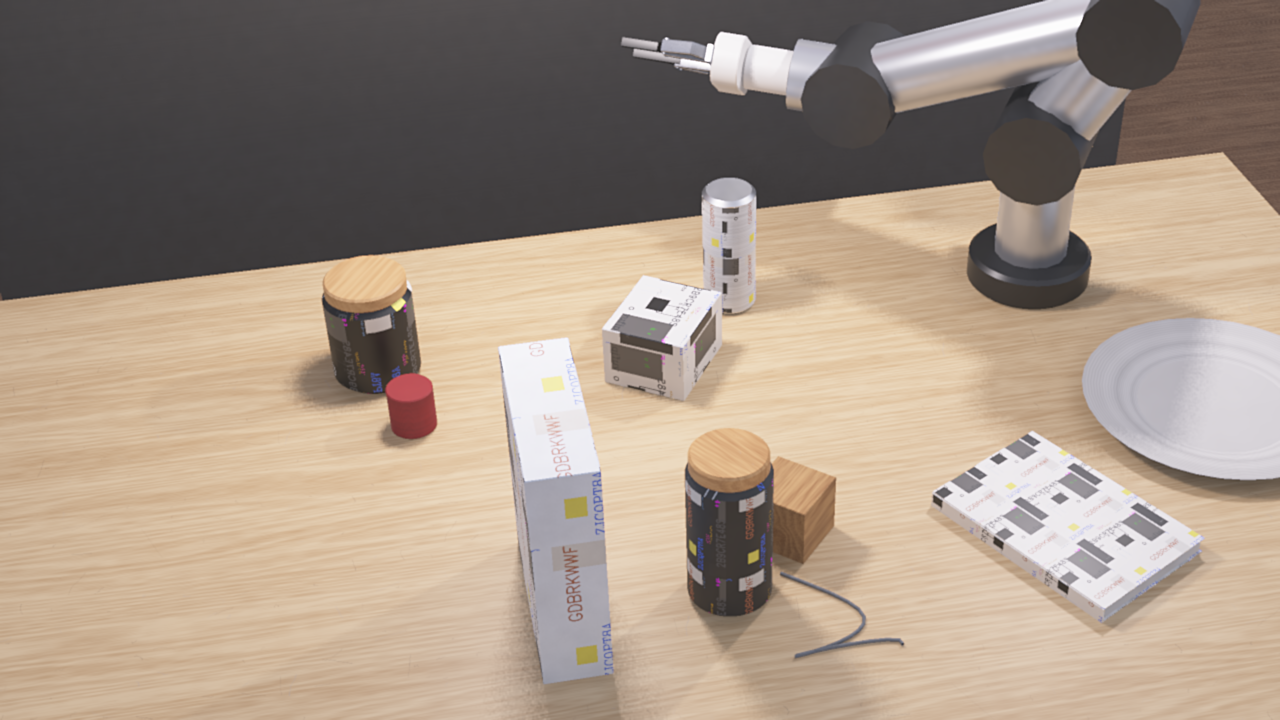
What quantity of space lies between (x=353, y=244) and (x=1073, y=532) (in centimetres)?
107.1

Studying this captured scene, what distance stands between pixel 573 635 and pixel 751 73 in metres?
0.70

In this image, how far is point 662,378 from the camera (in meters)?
1.65

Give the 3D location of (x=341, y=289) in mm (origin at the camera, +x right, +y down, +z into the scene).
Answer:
(-280, -66, 1629)

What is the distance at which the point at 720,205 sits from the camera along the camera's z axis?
168.9 centimetres

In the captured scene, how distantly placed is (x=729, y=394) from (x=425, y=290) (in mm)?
365

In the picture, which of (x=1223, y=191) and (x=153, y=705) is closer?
(x=153, y=705)

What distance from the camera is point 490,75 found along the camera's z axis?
209.2 cm

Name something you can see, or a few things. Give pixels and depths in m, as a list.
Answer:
- jar (729,522): 1.353 m
- cylinder (411,406): 1.598 m

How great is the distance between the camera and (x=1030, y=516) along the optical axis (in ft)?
4.87

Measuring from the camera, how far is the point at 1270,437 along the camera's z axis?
1576 mm

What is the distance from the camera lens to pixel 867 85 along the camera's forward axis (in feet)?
5.67

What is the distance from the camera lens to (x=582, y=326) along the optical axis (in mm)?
1759

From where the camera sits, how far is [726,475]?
1334 mm

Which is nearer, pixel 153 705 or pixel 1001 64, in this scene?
pixel 153 705

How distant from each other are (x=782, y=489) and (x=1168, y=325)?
0.48m

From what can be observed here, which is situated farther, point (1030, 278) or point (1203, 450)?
point (1030, 278)

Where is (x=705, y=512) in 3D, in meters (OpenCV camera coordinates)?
(0.051, 0.119, 1.355)
